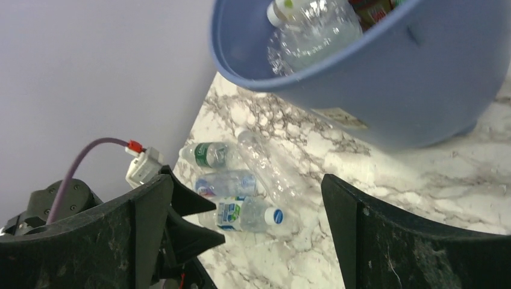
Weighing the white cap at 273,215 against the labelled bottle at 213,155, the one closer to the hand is the white cap.
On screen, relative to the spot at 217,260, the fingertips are higher.
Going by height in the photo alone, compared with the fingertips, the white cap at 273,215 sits lower.
